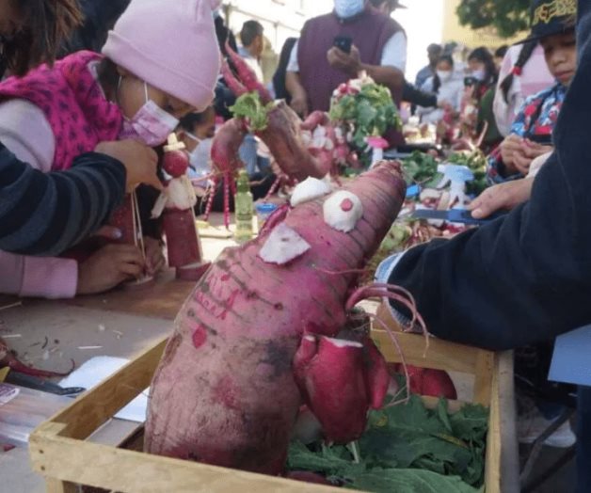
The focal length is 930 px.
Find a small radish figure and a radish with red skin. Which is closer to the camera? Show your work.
Small radish figure: at (180, 214), depth ≈ 165.9 cm
Radish with red skin: at (266, 337), depth ≈ 91.5 cm
Comparison: 91.5 < 165.9
Answer: radish with red skin
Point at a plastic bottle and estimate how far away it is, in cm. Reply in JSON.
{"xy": [244, 209], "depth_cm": 187.4}
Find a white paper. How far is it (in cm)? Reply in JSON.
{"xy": [100, 374], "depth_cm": 118.4}
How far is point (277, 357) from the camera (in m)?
0.915
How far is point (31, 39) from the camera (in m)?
1.356
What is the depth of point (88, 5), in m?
2.062
